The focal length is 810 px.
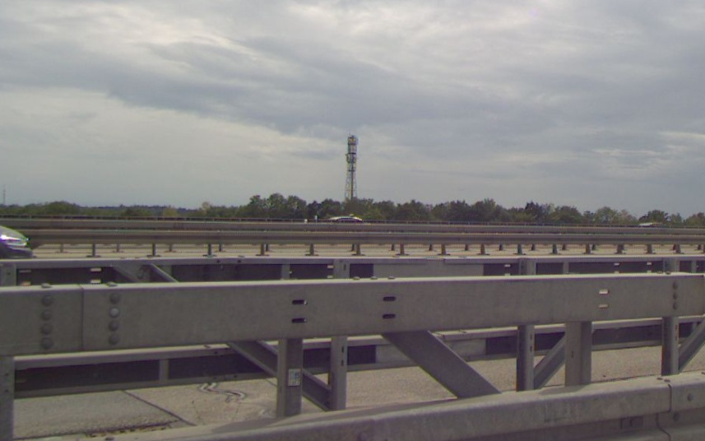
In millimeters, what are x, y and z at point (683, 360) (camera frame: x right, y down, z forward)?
(3323, 1355, 7780)

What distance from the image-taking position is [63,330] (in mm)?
9463

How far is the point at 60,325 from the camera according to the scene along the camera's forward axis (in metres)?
9.83

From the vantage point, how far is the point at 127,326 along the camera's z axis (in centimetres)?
971

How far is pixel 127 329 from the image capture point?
9586mm

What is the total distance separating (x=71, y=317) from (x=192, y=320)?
1.45 metres

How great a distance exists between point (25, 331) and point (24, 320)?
1.90 ft

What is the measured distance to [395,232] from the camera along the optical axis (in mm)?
22716

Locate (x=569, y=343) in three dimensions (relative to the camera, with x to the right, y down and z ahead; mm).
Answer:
(1543, 833, 5588)

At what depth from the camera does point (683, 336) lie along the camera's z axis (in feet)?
19.7

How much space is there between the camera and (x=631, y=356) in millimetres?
8063

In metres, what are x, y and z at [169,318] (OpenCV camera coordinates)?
(-2.16, 1.14, 10.33)

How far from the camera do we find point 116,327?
975cm

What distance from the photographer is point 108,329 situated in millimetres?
9483
